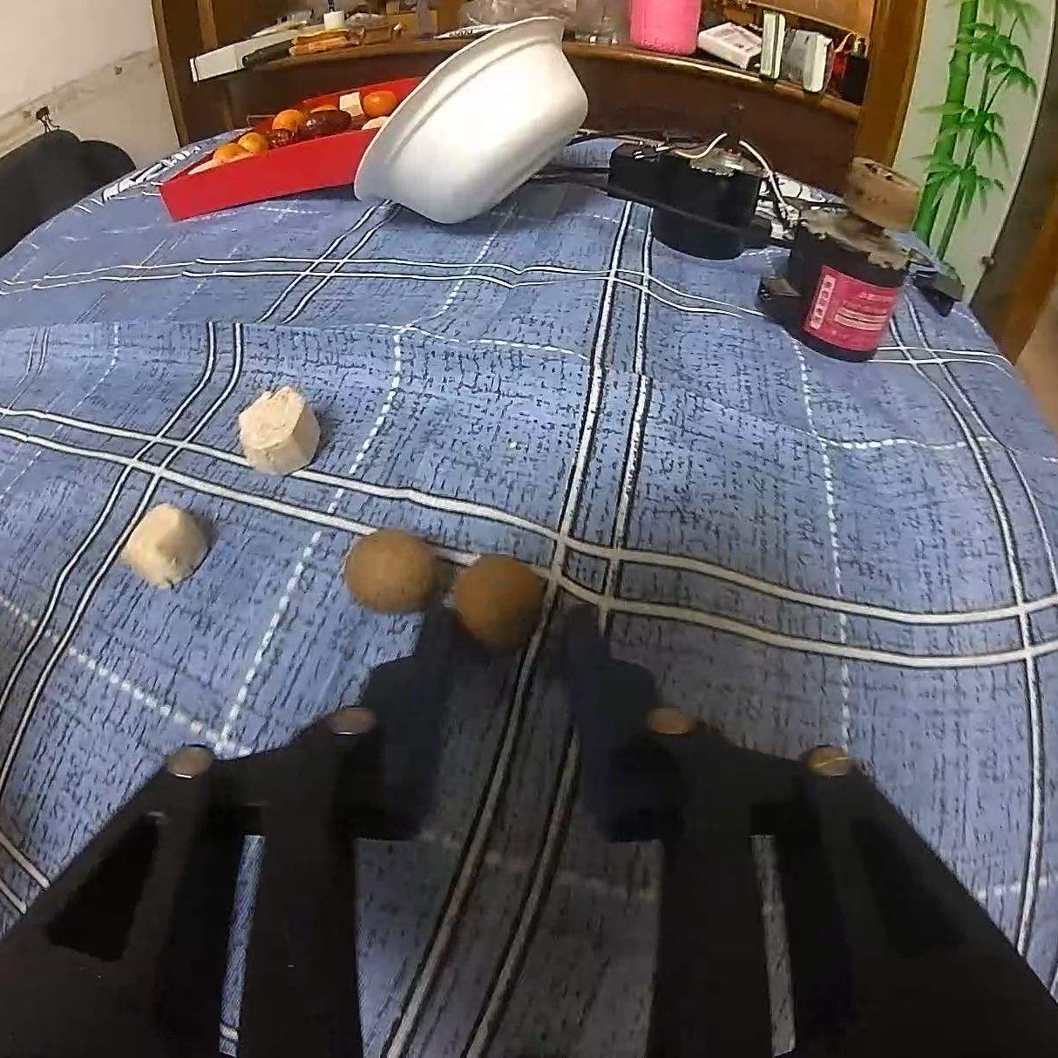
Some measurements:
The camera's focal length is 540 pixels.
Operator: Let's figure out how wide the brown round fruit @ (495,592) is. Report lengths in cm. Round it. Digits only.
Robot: 2
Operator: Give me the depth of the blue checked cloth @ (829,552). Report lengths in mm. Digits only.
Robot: 139
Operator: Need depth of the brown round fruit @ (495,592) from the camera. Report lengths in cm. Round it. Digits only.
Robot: 12
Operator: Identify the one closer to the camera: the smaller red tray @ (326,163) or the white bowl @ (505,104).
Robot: white bowl
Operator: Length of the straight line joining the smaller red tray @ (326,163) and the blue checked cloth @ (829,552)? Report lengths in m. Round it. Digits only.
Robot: 0.34
